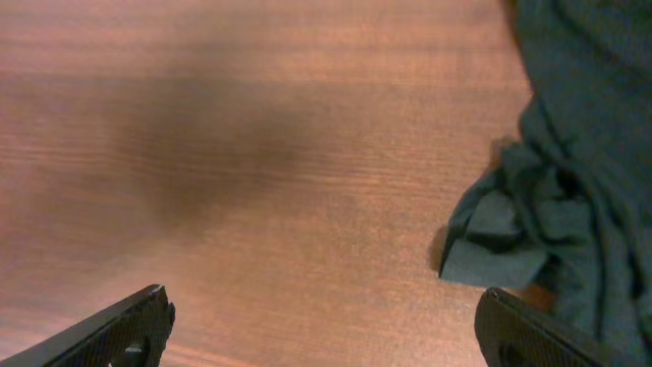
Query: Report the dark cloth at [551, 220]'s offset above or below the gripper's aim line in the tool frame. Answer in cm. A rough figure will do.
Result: 4 cm down
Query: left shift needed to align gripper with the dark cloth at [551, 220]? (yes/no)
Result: No
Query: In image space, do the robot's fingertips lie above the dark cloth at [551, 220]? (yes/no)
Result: No
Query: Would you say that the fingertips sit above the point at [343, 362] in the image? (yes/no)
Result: Yes
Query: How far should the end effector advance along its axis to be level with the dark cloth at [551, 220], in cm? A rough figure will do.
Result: About 11 cm
